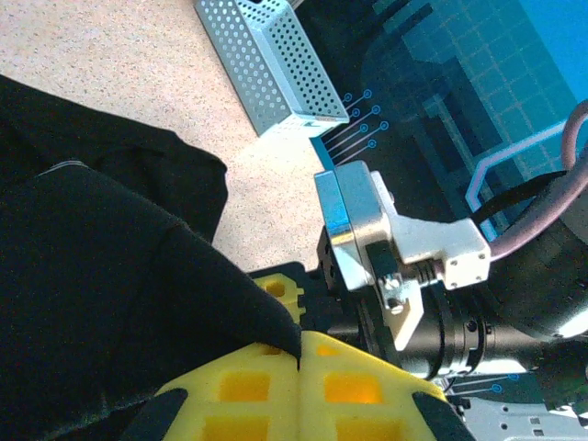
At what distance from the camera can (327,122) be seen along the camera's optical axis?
0.641 meters

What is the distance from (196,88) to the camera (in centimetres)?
53.3

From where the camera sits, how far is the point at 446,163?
65.8 cm

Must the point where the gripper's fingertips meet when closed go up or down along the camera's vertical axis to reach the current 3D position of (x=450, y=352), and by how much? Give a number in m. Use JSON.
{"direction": "down", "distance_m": 0.034}

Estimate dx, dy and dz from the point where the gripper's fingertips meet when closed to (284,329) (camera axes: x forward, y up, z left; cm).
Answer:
(-1.0, 0.9, 0.4)

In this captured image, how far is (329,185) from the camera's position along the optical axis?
0.146 meters

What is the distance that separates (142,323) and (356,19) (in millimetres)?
755

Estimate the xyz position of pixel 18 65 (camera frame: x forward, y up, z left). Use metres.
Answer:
(0.347, 0.151, 0.269)

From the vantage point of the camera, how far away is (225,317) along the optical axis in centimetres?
9.0

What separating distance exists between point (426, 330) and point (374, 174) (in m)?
0.089

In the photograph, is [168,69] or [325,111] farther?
[325,111]

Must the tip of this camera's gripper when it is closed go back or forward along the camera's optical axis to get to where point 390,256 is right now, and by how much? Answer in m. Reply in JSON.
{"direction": "forward", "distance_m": 0.034}

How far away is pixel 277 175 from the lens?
59.4 centimetres

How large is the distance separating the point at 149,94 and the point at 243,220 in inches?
7.97

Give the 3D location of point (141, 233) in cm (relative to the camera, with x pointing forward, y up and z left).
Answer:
(10.3, -0.4, 4.4)

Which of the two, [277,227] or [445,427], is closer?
[445,427]

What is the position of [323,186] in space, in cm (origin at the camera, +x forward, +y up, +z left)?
(14.6, 1.4, -1.2)

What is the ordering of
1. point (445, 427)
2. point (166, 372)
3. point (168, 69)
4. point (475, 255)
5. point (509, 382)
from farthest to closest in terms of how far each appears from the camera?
point (509, 382), point (168, 69), point (475, 255), point (166, 372), point (445, 427)

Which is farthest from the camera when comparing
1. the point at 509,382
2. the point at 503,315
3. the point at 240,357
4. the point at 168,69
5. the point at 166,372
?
the point at 509,382

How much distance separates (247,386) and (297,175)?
58.1 centimetres

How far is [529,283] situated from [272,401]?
0.473 ft

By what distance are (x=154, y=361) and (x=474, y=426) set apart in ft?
1.357

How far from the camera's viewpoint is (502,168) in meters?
0.610

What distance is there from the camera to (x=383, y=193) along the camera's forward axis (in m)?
0.141

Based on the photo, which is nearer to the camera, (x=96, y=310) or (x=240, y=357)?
(x=240, y=357)

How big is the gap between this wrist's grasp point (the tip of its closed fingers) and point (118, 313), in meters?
0.050

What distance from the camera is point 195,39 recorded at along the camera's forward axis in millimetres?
583
